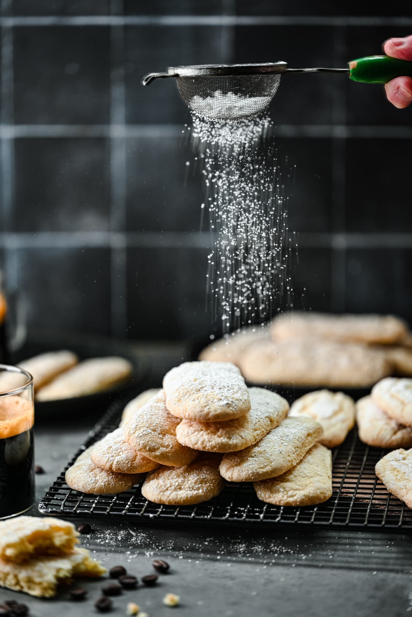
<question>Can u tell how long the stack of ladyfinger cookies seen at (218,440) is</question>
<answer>Approx. 193 mm</answer>
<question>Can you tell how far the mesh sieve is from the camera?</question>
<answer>Approx. 750 mm</answer>
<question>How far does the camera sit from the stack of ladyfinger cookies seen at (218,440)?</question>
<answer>Approx. 683 mm</answer>
